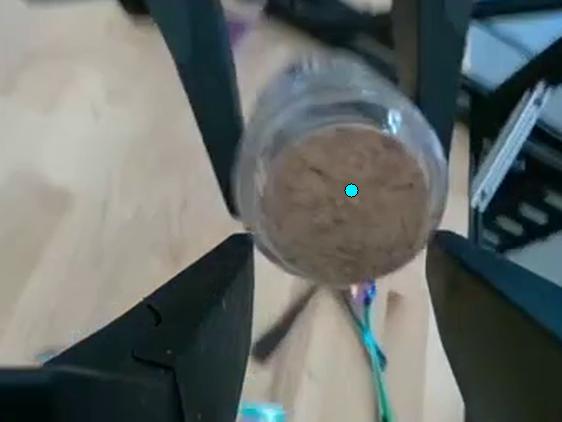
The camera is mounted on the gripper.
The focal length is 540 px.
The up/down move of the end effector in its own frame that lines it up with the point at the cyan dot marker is 1.9 cm up.
